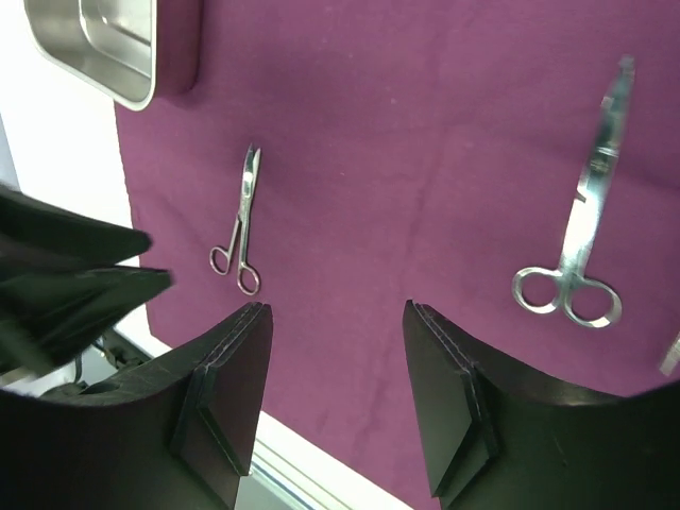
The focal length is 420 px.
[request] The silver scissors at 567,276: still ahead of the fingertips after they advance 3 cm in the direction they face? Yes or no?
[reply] Yes.
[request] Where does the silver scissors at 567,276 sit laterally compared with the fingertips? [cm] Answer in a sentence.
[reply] I need to move sideways to line up with the silver scissors at 567,276, and the move is 13 cm to the right.
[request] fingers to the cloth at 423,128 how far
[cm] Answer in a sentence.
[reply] The cloth lies roughly 14 cm from the fingertips.
